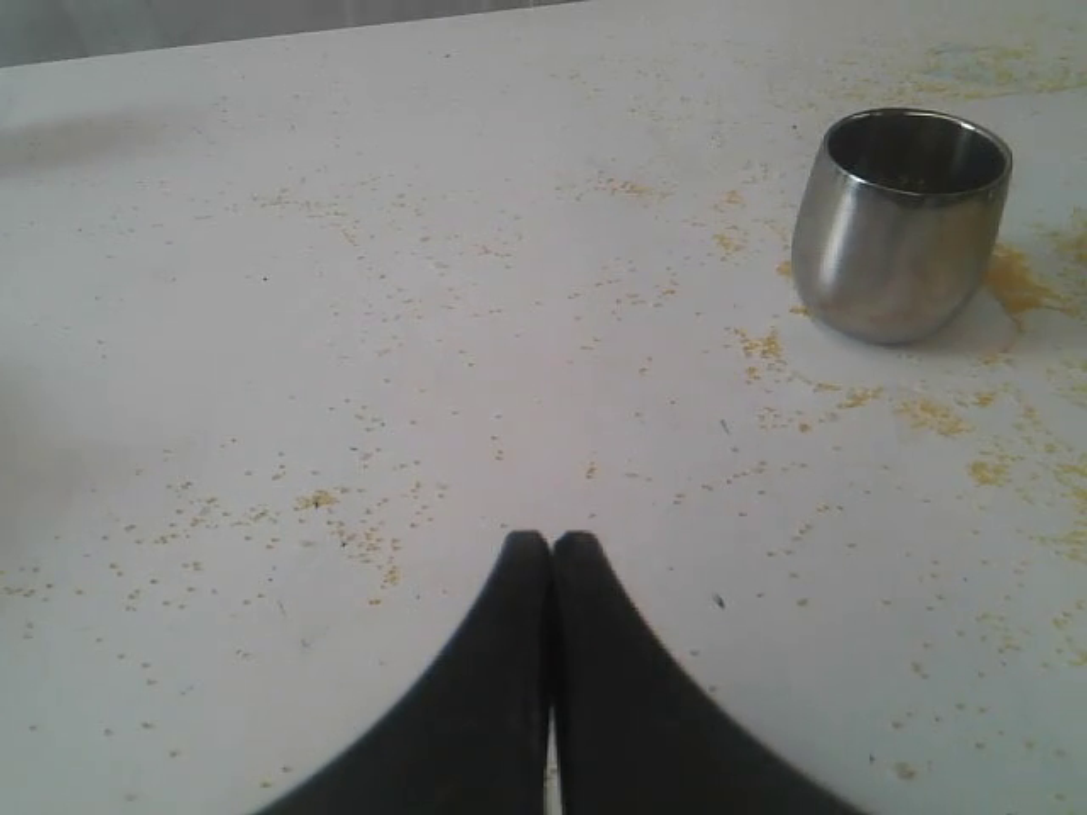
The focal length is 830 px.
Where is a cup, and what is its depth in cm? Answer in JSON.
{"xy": [870, 207], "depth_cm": 30.7}
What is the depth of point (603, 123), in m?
0.51
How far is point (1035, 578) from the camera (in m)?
0.27
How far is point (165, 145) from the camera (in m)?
0.53
